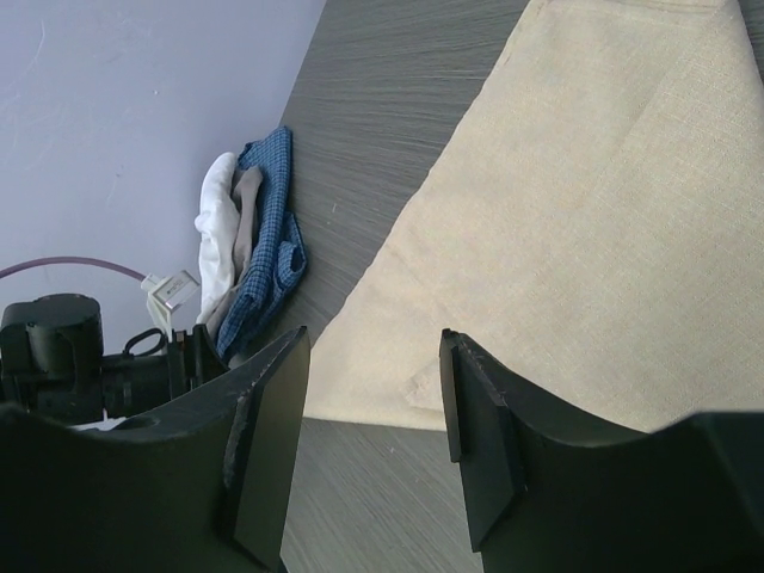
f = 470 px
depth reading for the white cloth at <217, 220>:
57 centimeters
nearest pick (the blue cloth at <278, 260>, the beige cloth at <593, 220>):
The beige cloth
